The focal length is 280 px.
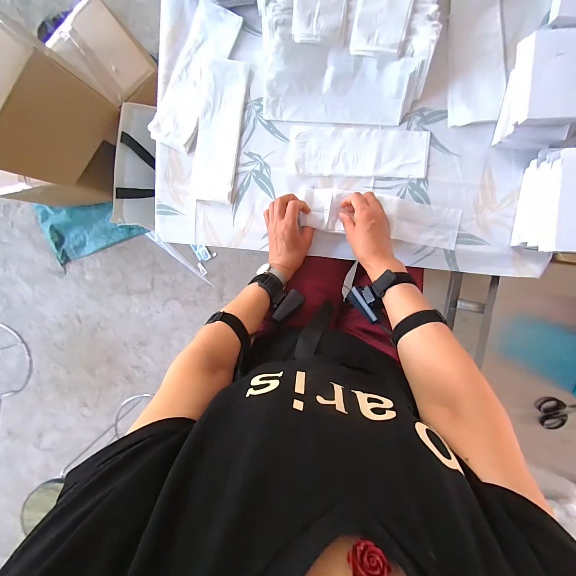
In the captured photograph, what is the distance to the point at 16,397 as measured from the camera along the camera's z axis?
1329 mm

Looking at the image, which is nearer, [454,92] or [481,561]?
[481,561]

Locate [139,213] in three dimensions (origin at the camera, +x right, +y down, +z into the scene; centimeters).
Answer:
(-50.9, -25.6, 94.6)

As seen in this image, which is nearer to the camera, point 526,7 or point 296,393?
point 296,393

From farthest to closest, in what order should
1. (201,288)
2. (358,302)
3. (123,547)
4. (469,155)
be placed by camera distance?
(201,288) → (469,155) → (358,302) → (123,547)

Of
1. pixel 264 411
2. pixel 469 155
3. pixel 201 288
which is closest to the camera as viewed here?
pixel 264 411

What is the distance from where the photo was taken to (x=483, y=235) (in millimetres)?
525

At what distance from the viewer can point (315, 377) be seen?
0.316 meters

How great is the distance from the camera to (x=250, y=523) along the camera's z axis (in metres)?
0.168

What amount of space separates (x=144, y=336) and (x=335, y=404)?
112.7 cm

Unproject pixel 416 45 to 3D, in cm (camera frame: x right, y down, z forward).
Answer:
(20.7, -39.1, 44.4)

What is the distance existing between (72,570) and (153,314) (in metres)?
1.112

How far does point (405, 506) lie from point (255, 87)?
2.148 ft

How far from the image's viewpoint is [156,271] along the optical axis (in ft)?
3.771

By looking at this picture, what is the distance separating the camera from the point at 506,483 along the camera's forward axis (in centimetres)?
23.6

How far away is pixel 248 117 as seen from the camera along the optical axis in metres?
0.532

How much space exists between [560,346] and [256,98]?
0.838 metres

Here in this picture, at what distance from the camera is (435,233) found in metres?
0.529

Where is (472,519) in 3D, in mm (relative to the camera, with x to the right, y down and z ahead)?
(132, 165, 196)

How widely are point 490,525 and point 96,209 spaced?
140.1cm

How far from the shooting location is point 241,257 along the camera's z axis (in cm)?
109.1

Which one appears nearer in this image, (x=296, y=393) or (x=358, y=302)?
(x=296, y=393)

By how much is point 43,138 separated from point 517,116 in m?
1.039
